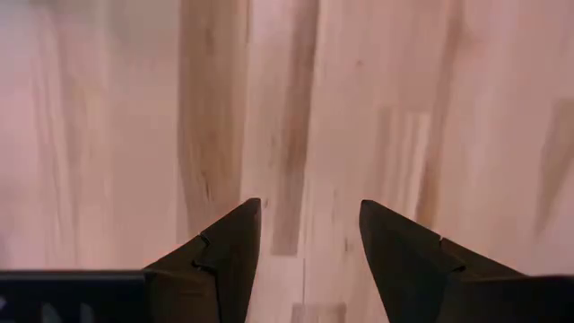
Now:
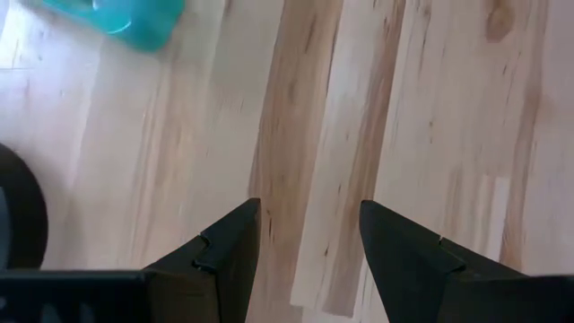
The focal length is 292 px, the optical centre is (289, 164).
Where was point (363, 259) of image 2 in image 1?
[302, 205]
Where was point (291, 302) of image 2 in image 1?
hidden
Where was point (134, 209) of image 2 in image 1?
[52, 189]
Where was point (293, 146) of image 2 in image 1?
[219, 102]
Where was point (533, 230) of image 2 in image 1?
[448, 159]
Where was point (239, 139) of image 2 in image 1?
[158, 99]
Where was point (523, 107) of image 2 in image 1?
[445, 41]
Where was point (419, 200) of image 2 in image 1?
[350, 144]
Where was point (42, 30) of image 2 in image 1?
out of view
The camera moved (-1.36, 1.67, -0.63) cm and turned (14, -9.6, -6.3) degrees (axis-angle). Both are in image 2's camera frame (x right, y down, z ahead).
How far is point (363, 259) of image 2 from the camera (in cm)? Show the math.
Match in image 1: (302, 205)
Lens distortion: small
Corrected for the turn = (302, 205) rotated by (-14, 9.6, 6.3) degrees = (345, 288)
Disparity in y = 288 - 259 = 29 px
Pixels from centre = 288 - 164 = 124 px
Depth = (focal length * move down - pixels from centre * move ahead) / disparity = (292 * 1.67 - 124 * (-0.63)) / 29 = (487.64 - (-78.12)) / 29 = 565.76 / 29 = 19.5 cm
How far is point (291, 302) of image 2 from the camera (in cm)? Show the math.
Match in image 1: hidden, so can't triangulate
Depth by eye ~ 19.7 cm
